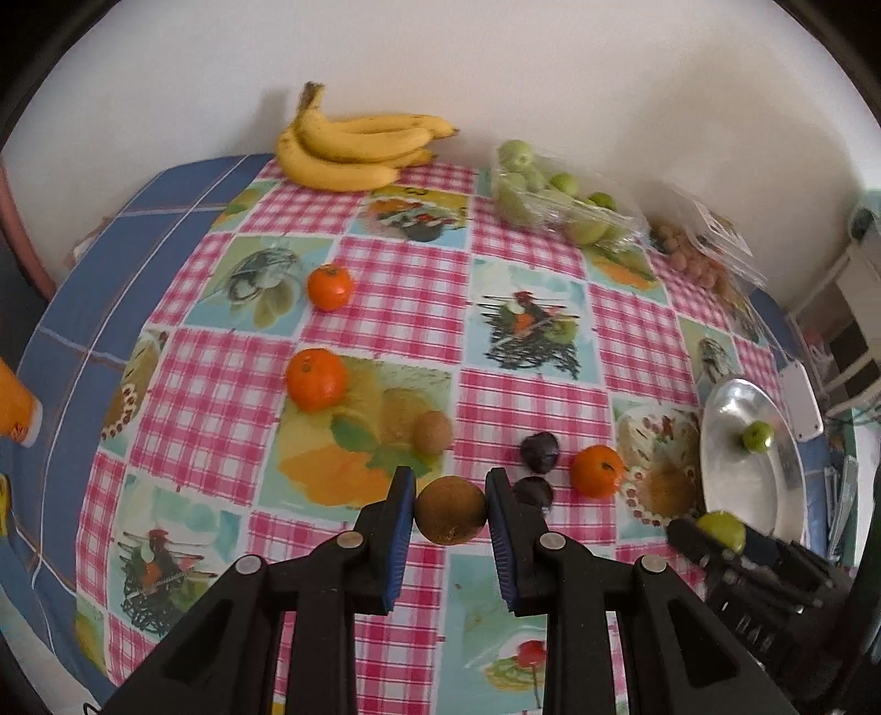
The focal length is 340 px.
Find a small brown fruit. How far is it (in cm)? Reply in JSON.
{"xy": [433, 430], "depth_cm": 19.6}
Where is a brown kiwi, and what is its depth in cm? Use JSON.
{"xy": [451, 507], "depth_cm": 10.3}
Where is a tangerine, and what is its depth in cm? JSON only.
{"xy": [316, 375], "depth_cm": 18.8}
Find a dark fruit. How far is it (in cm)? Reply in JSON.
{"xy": [539, 450], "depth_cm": 19.9}
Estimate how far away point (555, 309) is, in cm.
28.4
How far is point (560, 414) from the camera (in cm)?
23.5
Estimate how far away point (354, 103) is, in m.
0.309
